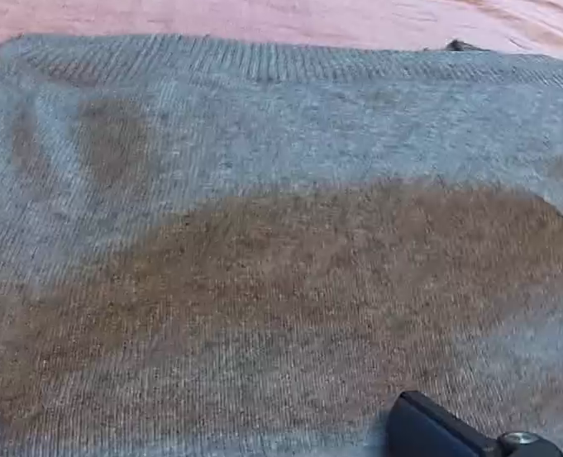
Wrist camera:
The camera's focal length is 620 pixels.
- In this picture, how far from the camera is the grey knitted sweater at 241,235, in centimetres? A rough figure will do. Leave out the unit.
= 17
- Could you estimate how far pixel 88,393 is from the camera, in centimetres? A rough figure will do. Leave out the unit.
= 14
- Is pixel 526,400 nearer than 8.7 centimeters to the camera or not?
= No.
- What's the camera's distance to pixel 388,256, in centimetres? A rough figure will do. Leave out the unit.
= 18
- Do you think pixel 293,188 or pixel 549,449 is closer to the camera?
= pixel 549,449
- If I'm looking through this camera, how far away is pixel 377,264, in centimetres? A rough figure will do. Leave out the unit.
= 17
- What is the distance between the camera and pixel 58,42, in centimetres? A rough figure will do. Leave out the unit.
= 29
